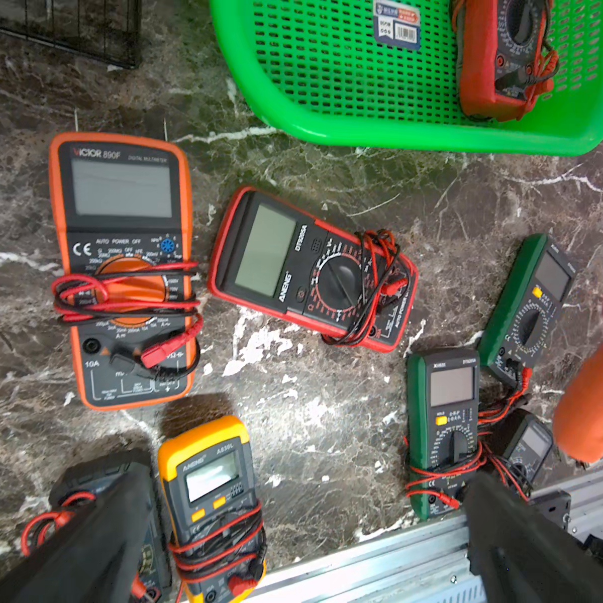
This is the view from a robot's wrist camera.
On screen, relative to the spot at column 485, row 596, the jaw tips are higher.
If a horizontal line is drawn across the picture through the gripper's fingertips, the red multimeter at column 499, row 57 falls above it.
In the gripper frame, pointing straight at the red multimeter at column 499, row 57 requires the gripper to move up.
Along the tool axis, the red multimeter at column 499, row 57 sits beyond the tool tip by 30 centimetres.
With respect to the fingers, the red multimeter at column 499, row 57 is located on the right.
